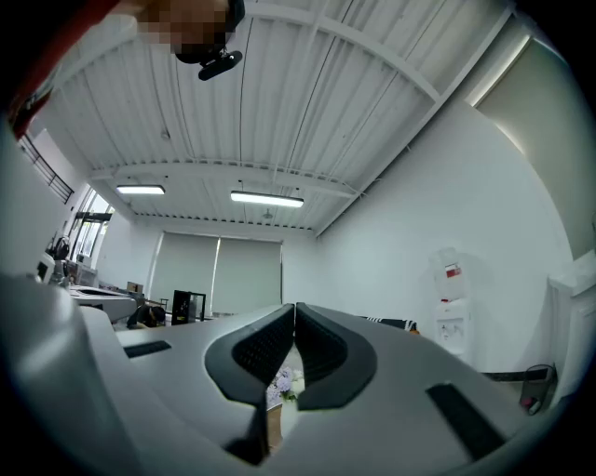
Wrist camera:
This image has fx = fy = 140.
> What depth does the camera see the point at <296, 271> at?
3544 millimetres
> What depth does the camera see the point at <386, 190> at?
1845 millimetres
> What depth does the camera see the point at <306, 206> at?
2943 millimetres
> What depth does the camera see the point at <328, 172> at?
2102 millimetres
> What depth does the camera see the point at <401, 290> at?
1475 millimetres
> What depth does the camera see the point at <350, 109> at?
1202 millimetres
